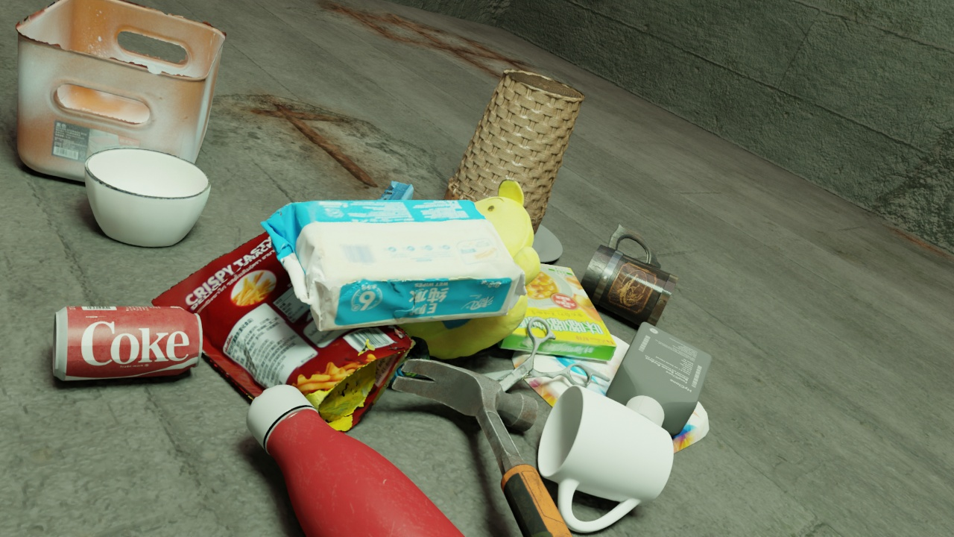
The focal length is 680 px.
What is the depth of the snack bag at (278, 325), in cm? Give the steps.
Edge pixels: (191, 273), (373, 405)
Actual size ≈ 18.8 cm
Apparent size = √((373 - 191)² + (405 - 273)²) = 225 px
Depth = focal length × actual size / apparent size = 680 × 18.8 / 225 = 56.8 cm
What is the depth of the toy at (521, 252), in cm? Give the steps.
Edge pixels: (523, 195), (429, 353)
Actual size ≈ 19.5 cm
Apparent size = √((523 - 429)² + (353 - 195)²) = 184 px
Depth = focal length × actual size / apparent size = 680 × 19.5 / 184 = 72.1 cm
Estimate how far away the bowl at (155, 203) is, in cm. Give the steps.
Edge pixels: (85, 188), (210, 188)
Actual size ≈ 12.8 cm
Apparent size = 210 - 85 = 125 px
Depth = focal length × actual size / apparent size = 680 × 12.8 / 125 = 69.6 cm
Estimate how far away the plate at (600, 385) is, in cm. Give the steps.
Edge pixels: (514, 354), (709, 427)
Actual size ≈ 22.3 cm
Apparent size = √((709 - 514)² + (427 - 354)²) = 208 px
Depth = focal length × actual size / apparent size = 680 × 22.3 / 208 = 72.9 cm
